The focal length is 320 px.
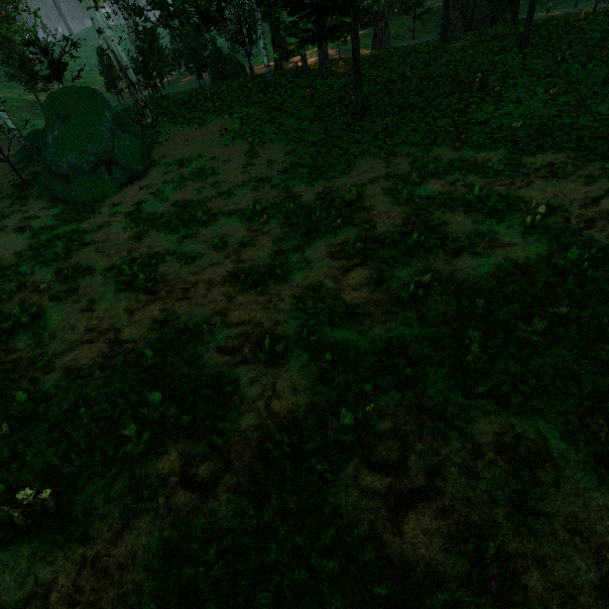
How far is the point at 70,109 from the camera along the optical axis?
19368mm

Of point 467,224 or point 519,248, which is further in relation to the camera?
point 467,224

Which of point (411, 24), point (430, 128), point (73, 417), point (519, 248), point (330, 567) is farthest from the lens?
point (411, 24)

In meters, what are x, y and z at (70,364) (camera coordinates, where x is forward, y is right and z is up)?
(8.18, -5.90, -1.53)

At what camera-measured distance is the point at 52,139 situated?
19.0 metres

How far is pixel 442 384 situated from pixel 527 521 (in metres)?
2.25

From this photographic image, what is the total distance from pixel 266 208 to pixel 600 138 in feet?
45.0

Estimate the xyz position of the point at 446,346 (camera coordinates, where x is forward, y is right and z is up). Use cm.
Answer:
(643, 285, -85)

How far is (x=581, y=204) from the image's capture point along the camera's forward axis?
944 centimetres

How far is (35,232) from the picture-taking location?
14758 millimetres

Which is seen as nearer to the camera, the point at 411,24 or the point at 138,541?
the point at 138,541

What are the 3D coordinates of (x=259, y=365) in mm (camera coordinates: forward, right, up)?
(7003, -971, -1342)

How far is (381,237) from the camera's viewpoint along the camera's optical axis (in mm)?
9763

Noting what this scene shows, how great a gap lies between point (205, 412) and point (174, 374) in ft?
4.80

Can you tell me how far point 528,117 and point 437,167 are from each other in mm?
5997

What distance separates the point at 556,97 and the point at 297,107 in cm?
1373

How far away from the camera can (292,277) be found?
366 inches

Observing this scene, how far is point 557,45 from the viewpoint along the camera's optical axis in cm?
1847

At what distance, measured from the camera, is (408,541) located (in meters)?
4.12

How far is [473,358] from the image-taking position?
590 cm

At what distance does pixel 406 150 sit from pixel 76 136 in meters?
18.2

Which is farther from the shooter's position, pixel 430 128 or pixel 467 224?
pixel 430 128

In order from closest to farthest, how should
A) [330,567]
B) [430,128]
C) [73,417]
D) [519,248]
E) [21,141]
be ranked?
[330,567] → [73,417] → [519,248] → [430,128] → [21,141]
